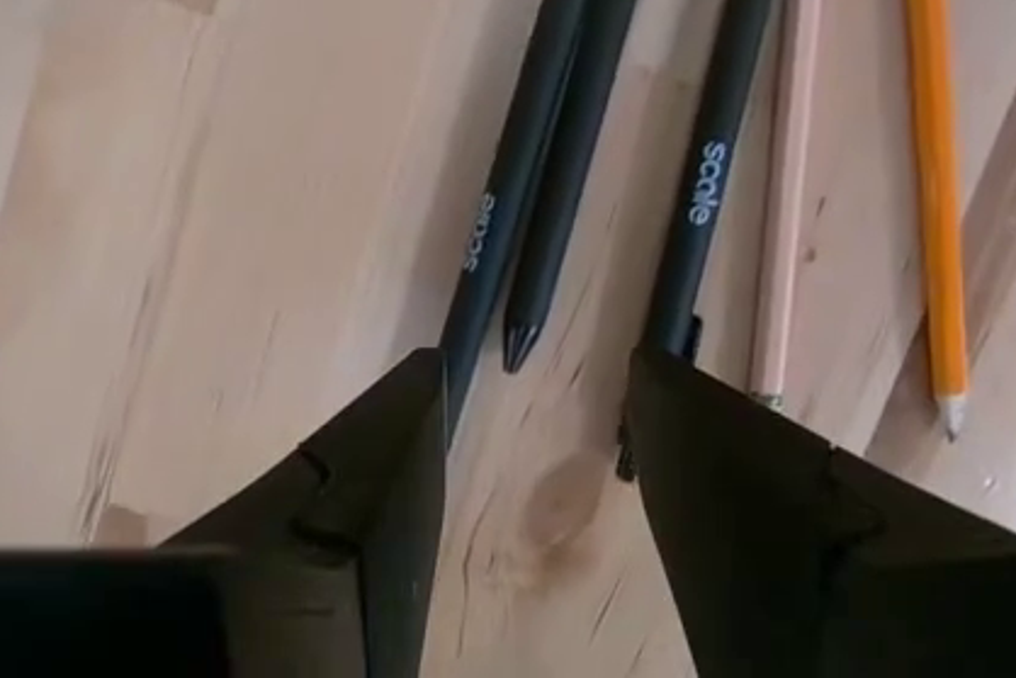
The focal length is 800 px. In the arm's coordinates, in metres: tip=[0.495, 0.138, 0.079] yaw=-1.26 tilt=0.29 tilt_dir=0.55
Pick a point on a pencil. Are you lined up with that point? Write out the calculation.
Pencil: at (941, 300)
Spot straight below the gripper: (543, 298)
Offset right in the image ≈ 0.093 m
Offset up in the image ≈ -0.001 m
Image right, in the arm's axes = (cos(yaw), sin(yaw)) = (cos(-1.26), sin(-1.26)) = (0.306, -0.952)
Image up, in the arm's axes = (-sin(yaw), cos(yaw)) = (0.952, 0.306)
Move = offset right × image right + offset up × image up = 0.093 × (0.306, -0.952) + (-0.001) × (0.952, 0.306) = (0.028, -0.089) m
Target = tip + move = (0.495, 0.138) + (0.028, -0.089) = (0.523, 0.049) m
Distance to move = √(0.028² + (-0.089)²) = 0.093 m
Lined up (within 0.02 m)? 0.093 ≥ 0.02, so no
